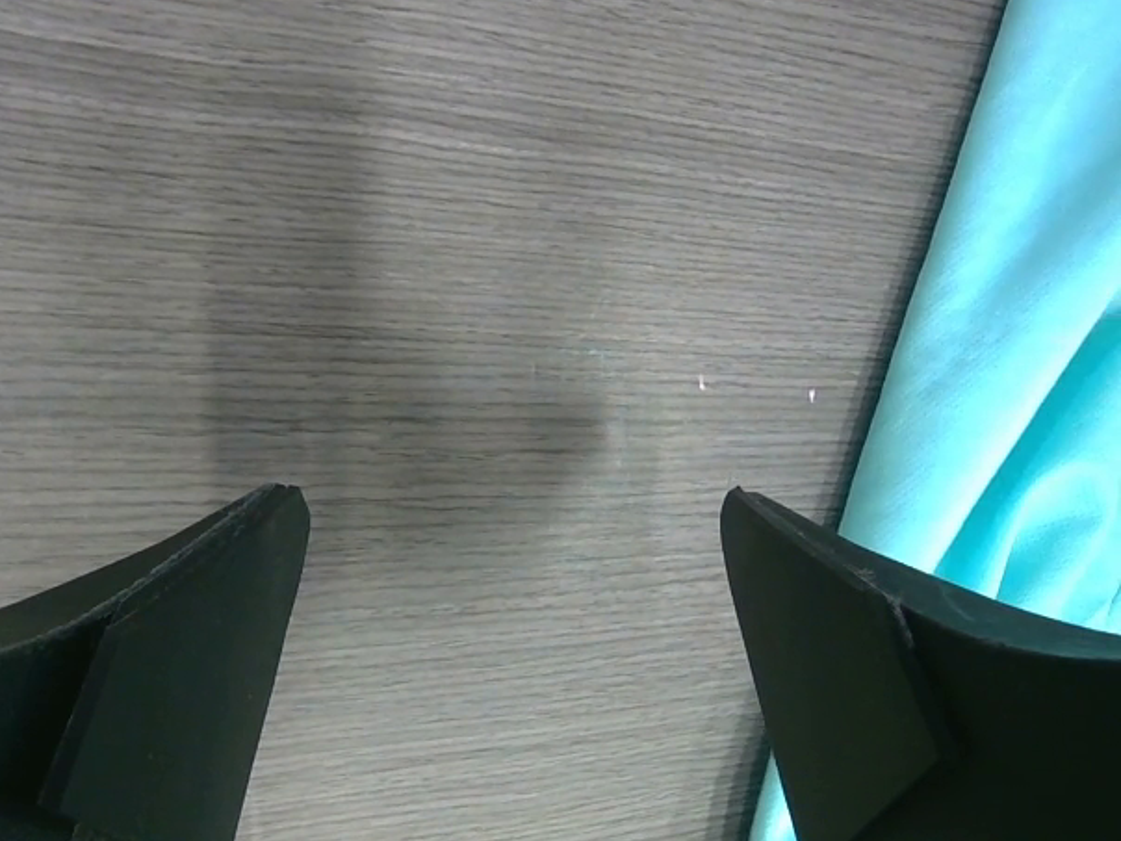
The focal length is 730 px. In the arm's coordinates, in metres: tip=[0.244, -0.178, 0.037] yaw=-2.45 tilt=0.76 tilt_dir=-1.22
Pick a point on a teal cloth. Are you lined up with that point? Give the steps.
Teal cloth: pixel (986, 487)
Spot straight below the gripper: (481, 480)
Offset right in the picture: about 0.143 m
Offset up in the picture: about -0.009 m
Picture right, in the arm's axes = (cos(yaw), sin(yaw)) = (cos(-2.45), sin(-2.45)) = (-0.770, -0.638)
Picture up, in the arm's axes = (-sin(yaw), cos(yaw)) = (0.638, -0.770)
Move = offset right * picture right + offset up * picture up = 0.143 * (-0.770, -0.638) + (-0.009) * (0.638, -0.770) = (-0.116, -0.084) m
Goal = tip + move = (0.244, -0.178) + (-0.116, -0.084) = (0.128, -0.262) m
Length of the move = sqrt((-0.116)^2 + (-0.084)^2) = 0.143 m
Lined up (within 0.02 m)? 0.143 >= 0.02, so no
